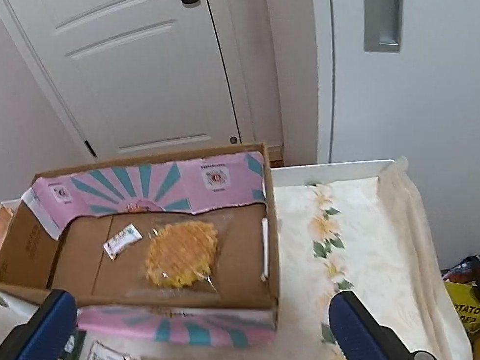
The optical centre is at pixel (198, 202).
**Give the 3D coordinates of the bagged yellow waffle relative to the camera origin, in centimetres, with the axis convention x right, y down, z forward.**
(-1.7, 6.2, 35.4)

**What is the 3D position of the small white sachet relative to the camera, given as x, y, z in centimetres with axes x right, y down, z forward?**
(-10.3, 5.3, 40.3)

